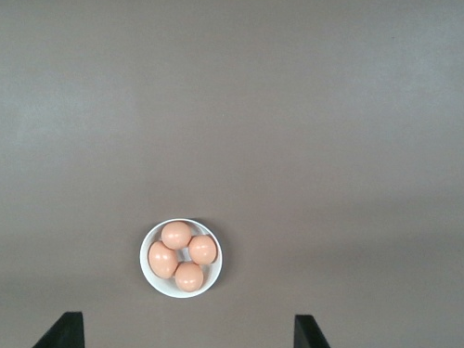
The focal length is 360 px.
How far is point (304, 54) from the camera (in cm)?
51.6
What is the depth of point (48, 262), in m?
0.573
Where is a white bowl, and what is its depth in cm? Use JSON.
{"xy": [167, 287], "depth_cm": 53.2}
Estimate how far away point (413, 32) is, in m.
0.508
